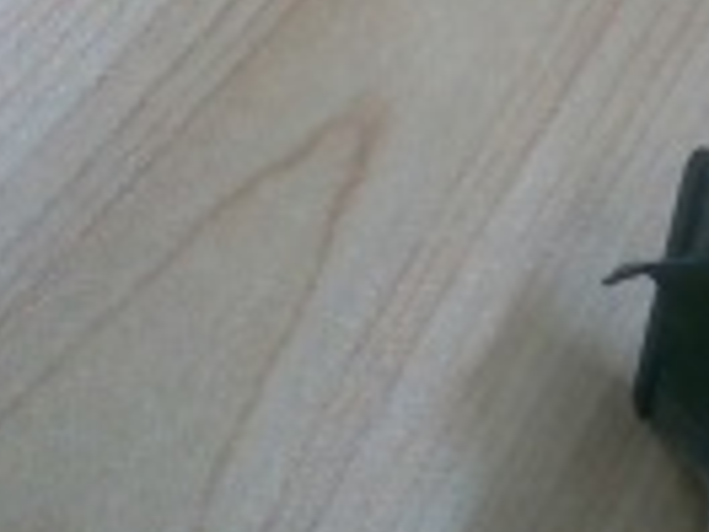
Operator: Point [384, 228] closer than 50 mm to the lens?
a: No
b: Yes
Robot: a
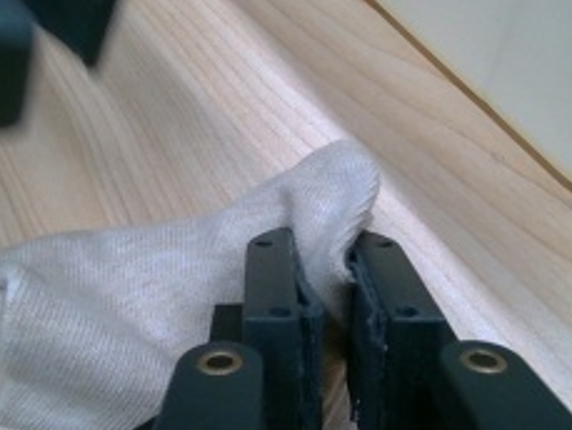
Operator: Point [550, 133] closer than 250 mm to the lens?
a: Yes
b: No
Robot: a
